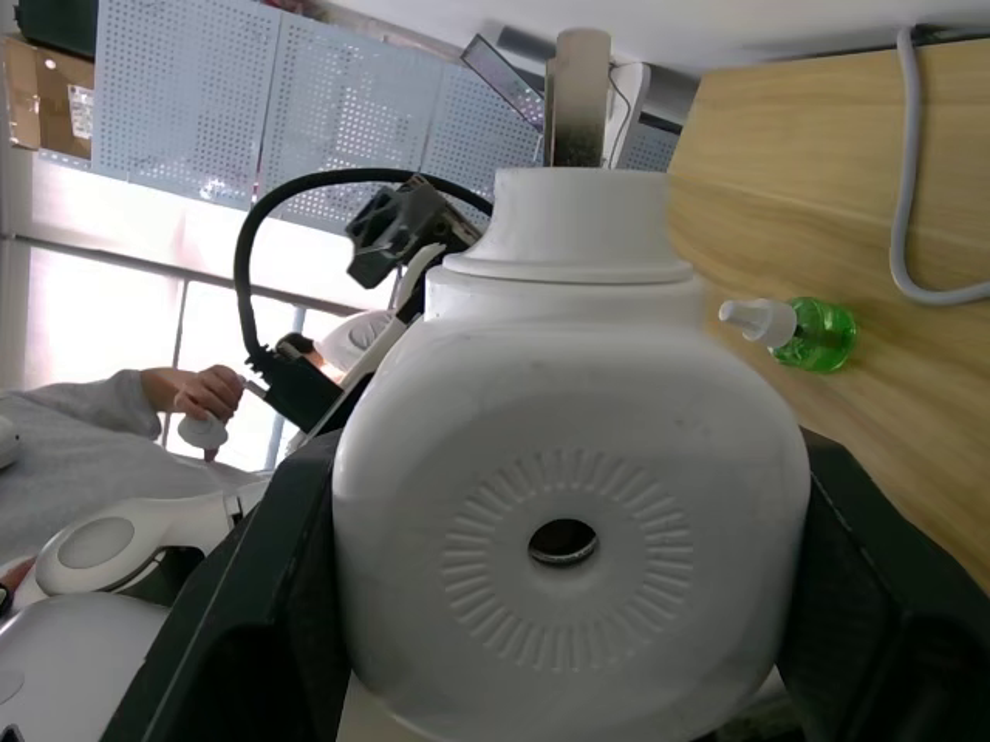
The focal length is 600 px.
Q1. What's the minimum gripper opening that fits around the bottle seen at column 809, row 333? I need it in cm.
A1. 3.7 cm

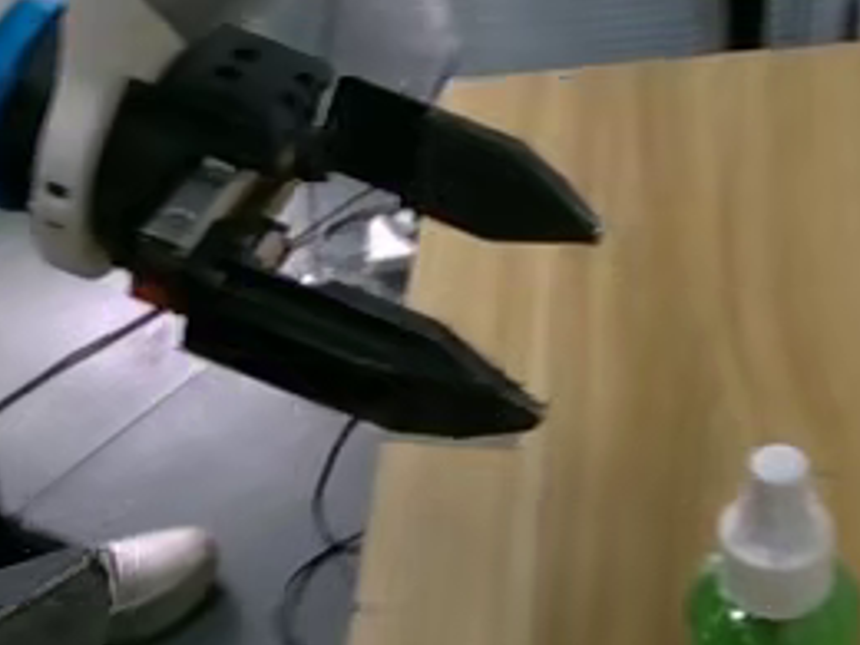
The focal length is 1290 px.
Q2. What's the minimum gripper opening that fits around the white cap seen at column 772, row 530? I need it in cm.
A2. 2.6 cm

